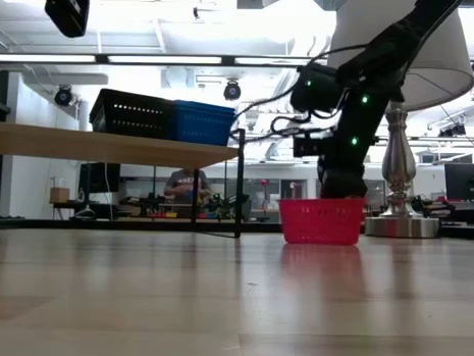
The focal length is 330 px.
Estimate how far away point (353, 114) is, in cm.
47.4
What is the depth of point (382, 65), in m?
0.46
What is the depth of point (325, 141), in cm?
49.9
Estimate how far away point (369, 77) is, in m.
0.49
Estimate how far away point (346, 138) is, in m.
0.49
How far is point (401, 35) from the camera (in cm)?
45.0
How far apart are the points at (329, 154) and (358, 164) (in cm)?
4.5
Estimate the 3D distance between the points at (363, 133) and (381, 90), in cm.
6.1
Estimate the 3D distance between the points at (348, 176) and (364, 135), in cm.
7.9
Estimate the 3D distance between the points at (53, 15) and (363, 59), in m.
0.39
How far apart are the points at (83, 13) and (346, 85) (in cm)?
35.8
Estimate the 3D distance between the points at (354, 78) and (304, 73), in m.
0.07
